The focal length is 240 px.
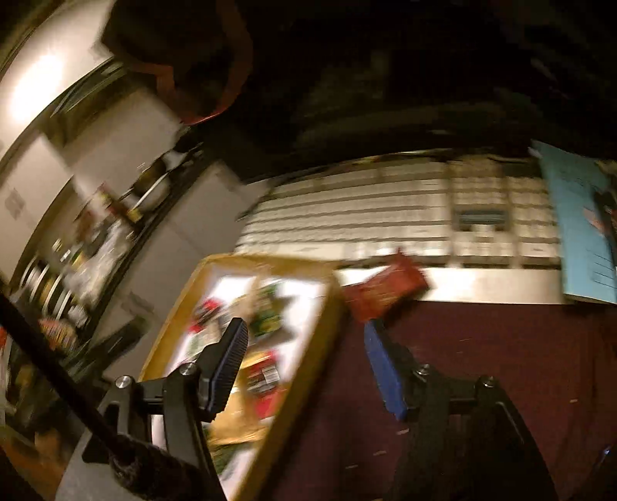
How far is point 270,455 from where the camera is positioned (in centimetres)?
13.9

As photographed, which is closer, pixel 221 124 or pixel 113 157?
pixel 221 124

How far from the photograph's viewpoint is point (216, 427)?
17.0cm

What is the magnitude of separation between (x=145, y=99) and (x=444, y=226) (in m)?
1.79

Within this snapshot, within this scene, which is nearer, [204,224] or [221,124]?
[221,124]

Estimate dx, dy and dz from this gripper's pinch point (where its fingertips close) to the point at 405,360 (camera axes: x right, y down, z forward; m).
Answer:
(0.036, 0.001, -0.050)

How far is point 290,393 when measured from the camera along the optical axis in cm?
15.8

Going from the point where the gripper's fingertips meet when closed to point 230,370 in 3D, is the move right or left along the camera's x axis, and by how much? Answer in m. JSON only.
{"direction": "left", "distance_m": 0.032}

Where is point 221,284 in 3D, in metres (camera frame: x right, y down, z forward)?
(-0.130, 0.037, 0.346)

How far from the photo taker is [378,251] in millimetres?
221

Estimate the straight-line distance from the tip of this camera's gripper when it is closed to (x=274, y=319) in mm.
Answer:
110

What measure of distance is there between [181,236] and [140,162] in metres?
0.71

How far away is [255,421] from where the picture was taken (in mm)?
167

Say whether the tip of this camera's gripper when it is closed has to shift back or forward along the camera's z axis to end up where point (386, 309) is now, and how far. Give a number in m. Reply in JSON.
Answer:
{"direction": "forward", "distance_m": 0.052}

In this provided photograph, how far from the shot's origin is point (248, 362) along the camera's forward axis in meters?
0.21

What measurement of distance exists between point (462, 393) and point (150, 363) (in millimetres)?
352

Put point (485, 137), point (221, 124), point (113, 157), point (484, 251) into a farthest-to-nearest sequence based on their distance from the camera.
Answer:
point (113, 157) > point (221, 124) > point (485, 137) > point (484, 251)

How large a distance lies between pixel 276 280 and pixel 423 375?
0.767 feet

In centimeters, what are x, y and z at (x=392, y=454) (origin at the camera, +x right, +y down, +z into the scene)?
(6.3, 14.2, 12.3)

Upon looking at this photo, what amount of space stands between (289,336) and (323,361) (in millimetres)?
53

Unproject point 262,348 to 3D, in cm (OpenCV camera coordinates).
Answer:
(-4.3, 8.7, 22.1)

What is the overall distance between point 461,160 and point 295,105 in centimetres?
20.8

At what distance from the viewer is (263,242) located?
32.2cm

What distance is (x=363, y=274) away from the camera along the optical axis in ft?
0.76

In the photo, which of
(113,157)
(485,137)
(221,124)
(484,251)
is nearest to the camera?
(484,251)

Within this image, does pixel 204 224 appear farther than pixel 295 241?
Yes

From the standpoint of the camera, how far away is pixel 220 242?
1.11 m
